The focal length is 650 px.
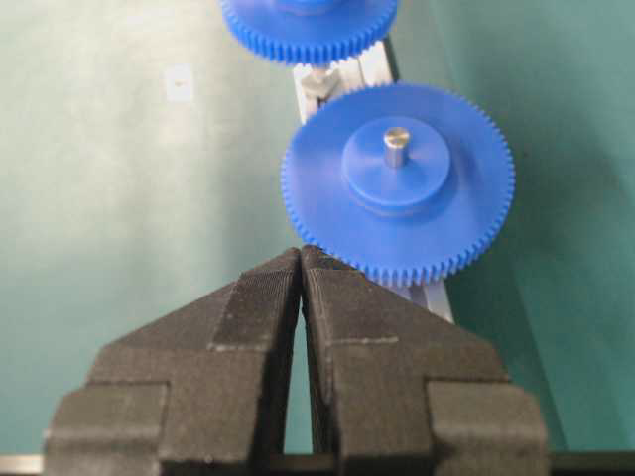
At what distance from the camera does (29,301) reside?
14.77 inches

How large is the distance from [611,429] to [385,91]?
21.0 centimetres

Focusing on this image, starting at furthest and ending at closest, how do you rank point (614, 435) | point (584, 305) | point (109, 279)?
point (109, 279)
point (584, 305)
point (614, 435)

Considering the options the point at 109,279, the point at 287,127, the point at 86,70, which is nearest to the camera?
the point at 109,279

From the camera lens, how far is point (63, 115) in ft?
1.436

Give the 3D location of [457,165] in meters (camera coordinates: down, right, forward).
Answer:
(-0.042, 0.074, 0.333)

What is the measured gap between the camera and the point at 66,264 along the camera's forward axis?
38.5cm

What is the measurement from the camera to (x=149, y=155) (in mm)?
416

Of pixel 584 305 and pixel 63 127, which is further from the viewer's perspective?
pixel 63 127

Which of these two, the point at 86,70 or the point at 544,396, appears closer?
the point at 544,396

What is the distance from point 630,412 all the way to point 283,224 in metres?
0.209

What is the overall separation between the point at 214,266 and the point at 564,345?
196 millimetres

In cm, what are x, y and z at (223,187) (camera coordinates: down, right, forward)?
(-3.7, -5.6, 40.0)

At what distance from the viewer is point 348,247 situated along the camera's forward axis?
12.65 inches

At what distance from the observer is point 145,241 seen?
387mm

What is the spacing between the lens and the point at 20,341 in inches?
14.32

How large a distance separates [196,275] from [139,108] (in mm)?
135

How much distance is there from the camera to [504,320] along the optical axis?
34.5 centimetres

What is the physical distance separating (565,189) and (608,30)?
0.132 meters

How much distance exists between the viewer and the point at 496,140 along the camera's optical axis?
0.338m

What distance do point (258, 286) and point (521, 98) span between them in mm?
339

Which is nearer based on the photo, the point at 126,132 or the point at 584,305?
the point at 584,305

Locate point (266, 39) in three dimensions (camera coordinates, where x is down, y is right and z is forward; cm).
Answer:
(-9.0, -2.0, 27.7)
